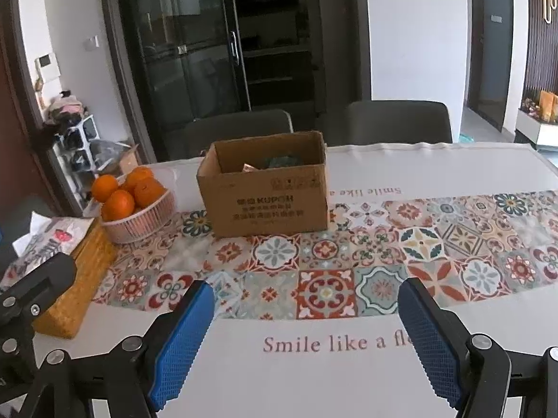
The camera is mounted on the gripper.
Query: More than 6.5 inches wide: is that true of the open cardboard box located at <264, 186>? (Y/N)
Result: Y
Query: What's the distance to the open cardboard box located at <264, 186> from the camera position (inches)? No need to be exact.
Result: I'd say 20 inches.
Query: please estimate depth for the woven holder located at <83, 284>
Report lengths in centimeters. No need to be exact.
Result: The depth is 44 centimeters.
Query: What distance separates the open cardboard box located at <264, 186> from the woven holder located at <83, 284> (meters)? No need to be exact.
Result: Just about 0.41 meters.
